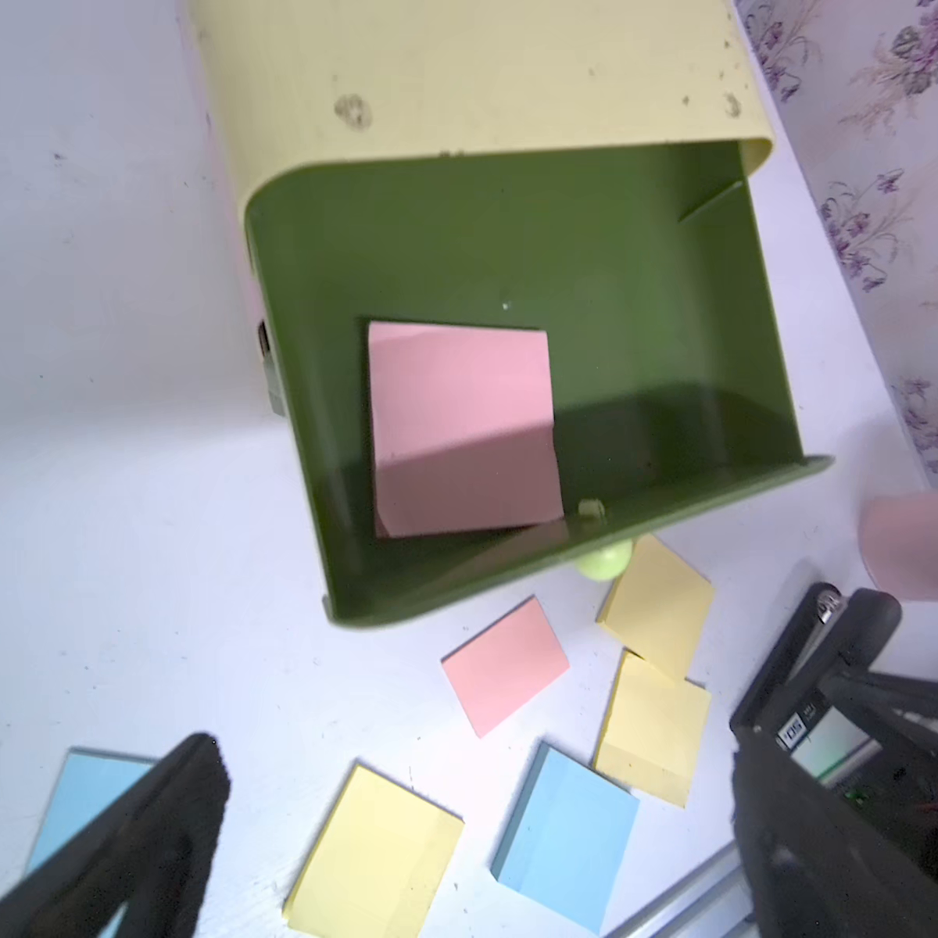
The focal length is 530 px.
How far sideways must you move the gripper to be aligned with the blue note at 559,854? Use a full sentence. Measured sideways from the fingers, the position of the blue note at 559,854 is 4.3 cm to the right.
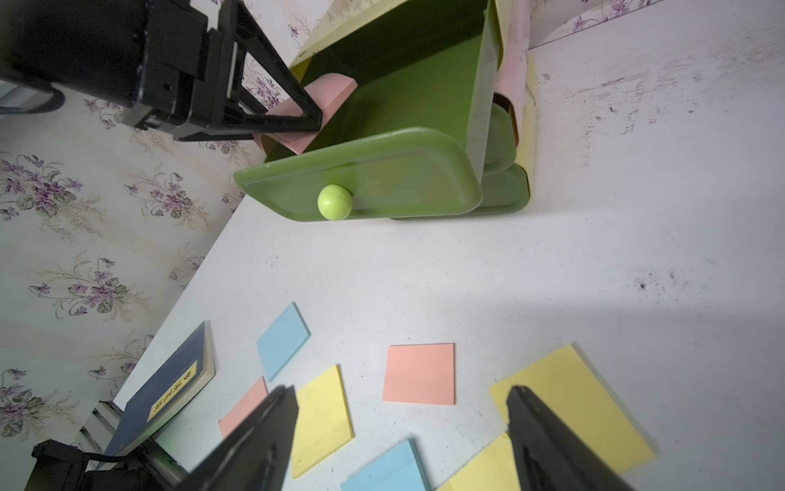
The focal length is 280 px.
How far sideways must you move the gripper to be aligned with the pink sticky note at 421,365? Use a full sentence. Measured sideways from the fingers, the position of the pink sticky note at 421,365 is 2.5 cm to the right.
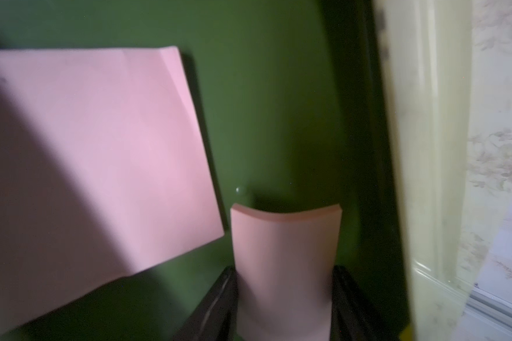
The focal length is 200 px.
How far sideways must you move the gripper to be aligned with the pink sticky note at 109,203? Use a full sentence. Measured sideways from the fingers, the position of the pink sticky note at 109,203 is 6.4 cm to the left.
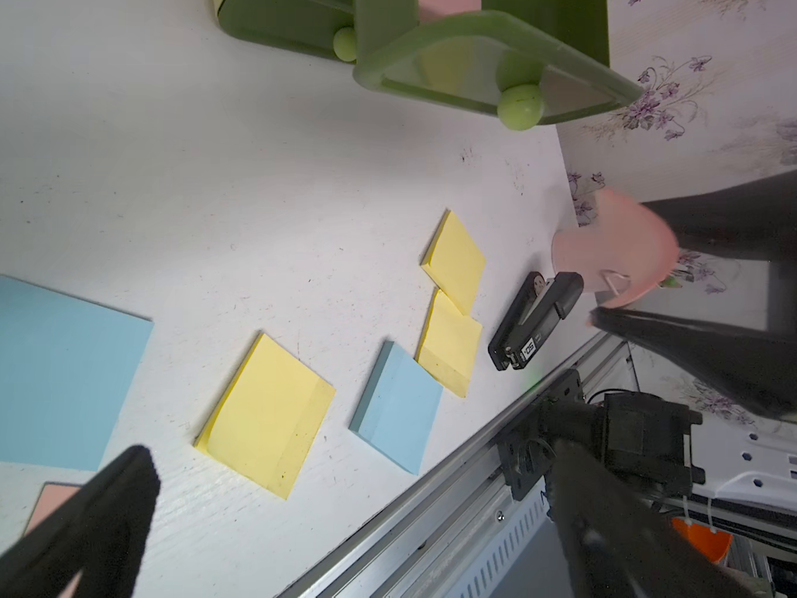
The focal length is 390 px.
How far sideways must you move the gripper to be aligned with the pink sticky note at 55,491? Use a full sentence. Measured sideways from the fingers, the position of the pink sticky note at 55,491 is 15.7 cm to the left.
